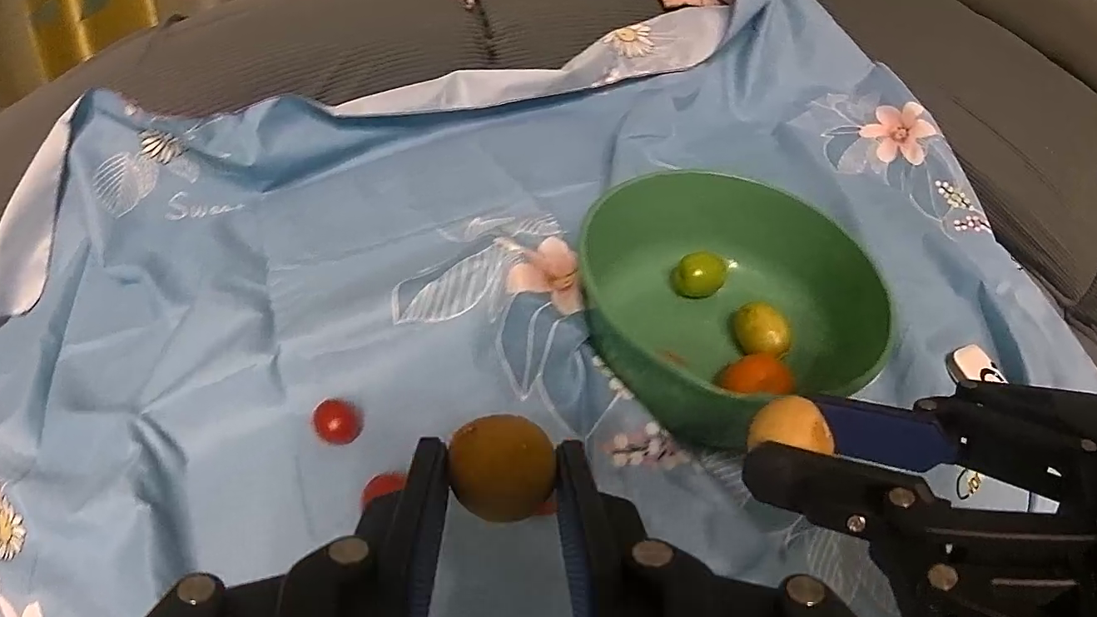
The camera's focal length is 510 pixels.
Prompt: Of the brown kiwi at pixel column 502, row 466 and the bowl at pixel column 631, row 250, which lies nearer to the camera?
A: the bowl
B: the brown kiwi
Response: B

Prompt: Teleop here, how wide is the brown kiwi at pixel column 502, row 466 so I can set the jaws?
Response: 2.4cm.

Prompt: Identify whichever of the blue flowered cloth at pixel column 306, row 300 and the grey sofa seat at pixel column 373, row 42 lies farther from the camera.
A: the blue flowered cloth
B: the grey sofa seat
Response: B

